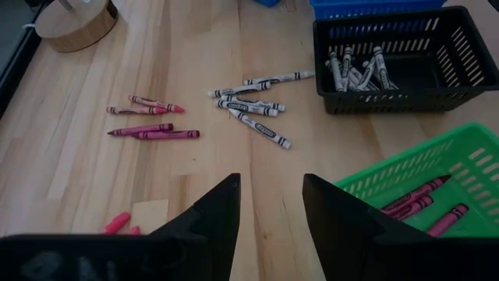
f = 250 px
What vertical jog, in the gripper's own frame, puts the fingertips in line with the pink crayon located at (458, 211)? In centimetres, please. down 7.2 cm
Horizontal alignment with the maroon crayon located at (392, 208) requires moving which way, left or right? right
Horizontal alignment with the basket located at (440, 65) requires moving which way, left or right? right
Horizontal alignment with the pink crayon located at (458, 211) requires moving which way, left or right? right
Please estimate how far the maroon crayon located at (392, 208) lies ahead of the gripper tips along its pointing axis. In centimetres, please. approx. 9.5 cm
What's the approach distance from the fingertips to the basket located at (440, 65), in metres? approx. 0.201 m
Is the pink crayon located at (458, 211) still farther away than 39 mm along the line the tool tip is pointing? yes
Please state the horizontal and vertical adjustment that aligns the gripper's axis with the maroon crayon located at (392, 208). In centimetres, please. right 11.6 cm, down 7.6 cm
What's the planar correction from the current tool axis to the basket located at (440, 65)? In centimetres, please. right 20.4 cm, up 4.0 cm
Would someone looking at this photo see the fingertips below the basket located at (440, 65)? yes
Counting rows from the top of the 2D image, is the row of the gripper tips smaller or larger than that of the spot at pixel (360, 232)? smaller
